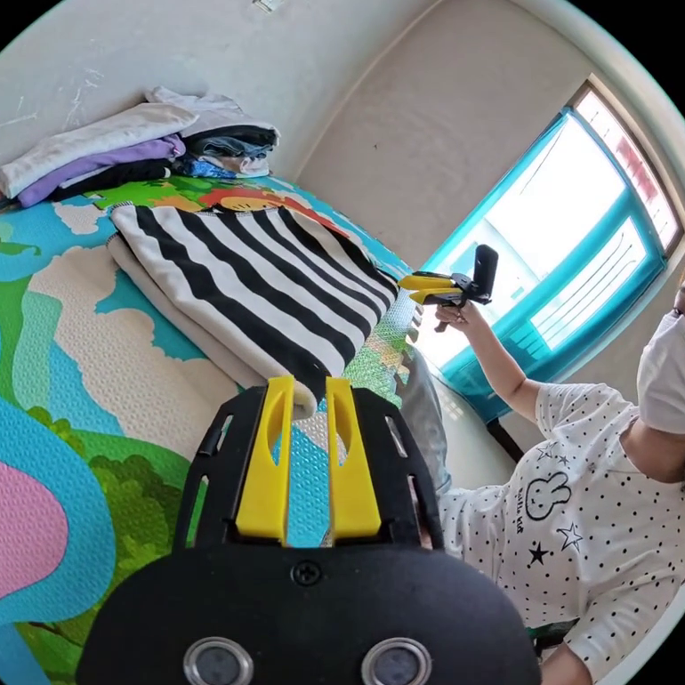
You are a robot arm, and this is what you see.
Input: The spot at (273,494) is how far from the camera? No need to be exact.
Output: about 6 centimeters
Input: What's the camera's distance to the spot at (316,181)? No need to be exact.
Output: about 188 centimeters
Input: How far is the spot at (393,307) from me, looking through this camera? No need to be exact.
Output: about 62 centimeters
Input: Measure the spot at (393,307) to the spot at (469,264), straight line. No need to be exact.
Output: about 190 centimeters
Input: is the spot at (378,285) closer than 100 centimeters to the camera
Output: yes
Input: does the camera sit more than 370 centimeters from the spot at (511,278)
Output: no
